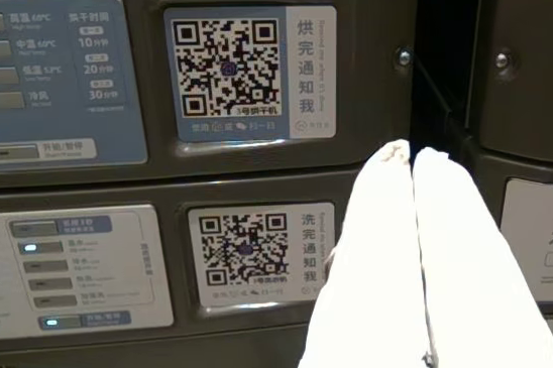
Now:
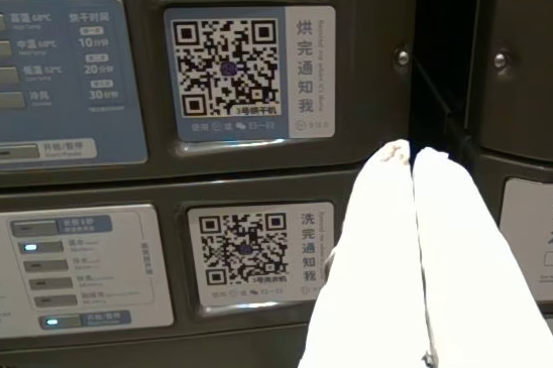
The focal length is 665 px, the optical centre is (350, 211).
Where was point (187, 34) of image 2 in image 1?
[187, 34]
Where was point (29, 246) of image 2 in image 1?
[29, 247]
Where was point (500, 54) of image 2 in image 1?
[501, 55]
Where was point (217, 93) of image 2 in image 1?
[217, 93]
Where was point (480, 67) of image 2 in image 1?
[482, 67]
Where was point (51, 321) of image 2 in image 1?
[51, 321]
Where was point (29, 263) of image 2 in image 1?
[29, 264]
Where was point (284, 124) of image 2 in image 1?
[284, 124]
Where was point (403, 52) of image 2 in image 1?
[404, 53]
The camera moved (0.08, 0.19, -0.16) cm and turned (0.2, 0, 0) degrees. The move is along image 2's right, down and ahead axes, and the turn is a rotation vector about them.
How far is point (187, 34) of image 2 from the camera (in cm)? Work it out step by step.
In image 1: (187, 34)
Lens distortion: small
With the camera's turn undone = (187, 34) rotated by (-0.2, 0, 0) degrees = (187, 36)
Disparity in y = 36 - 34 = 2 px, too small to triangulate
Estimated depth: about 39.1 cm
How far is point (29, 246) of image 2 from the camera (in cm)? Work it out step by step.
In image 1: (29, 247)
Lens distortion: small
With the camera's turn undone = (29, 247) rotated by (-0.2, 0, 0) degrees = (29, 249)
Disparity in y = 249 - 246 = 3 px, too small to triangulate
Estimated depth: about 44.4 cm
